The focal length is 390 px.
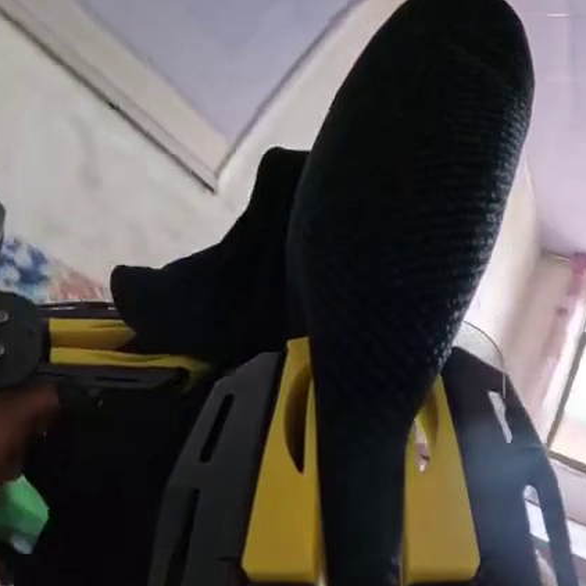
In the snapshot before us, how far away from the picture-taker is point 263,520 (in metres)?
0.07

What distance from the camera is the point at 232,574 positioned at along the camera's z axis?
5.6 centimetres

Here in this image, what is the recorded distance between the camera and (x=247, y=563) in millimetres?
58

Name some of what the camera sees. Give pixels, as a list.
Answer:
- jacket (404, 193)

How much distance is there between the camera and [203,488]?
2.88 inches
